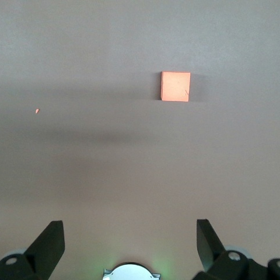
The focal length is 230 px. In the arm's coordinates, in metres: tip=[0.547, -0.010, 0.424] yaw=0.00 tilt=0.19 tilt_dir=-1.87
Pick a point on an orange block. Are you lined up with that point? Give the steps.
Orange block: pixel (175, 87)
Going straight down, the gripper lands at: (149, 114)
Error right in the image ≈ 0.060 m
Error up in the image ≈ 0.071 m
Image right, in the arm's axes = (cos(yaw), sin(yaw)) = (cos(0.00), sin(0.00)) = (1.000, 0.000)
Image up, in the arm's axes = (-sin(yaw), cos(yaw)) = (0.000, 1.000)
Move = error right * image right + error up * image up = 0.060 * (1.000, 0.000) + 0.071 * (0.000, 1.000) = (0.060, 0.071) m
New position = tip + move = (0.547, -0.010) + (0.060, 0.071) = (0.607, 0.061) m
Length of the move = sqrt(0.060^2 + 0.071^2) = 0.093 m
Lined up (within 0.02 m)? 0.093 >= 0.02, so no
